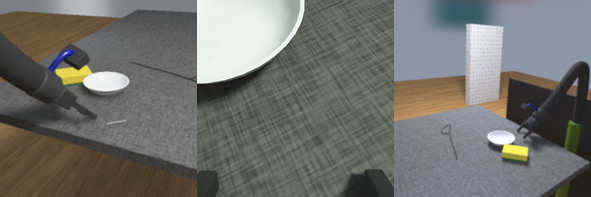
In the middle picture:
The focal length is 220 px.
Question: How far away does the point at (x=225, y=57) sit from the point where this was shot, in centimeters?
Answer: 17.5 centimeters

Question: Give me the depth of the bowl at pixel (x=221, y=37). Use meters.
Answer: 0.186 meters

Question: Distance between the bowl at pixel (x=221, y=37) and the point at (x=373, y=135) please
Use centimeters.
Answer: 14.2 centimeters

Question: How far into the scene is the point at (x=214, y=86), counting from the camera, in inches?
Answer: 6.6 inches

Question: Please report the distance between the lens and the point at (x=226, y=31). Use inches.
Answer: 7.4 inches

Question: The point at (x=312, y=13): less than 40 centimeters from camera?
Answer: yep

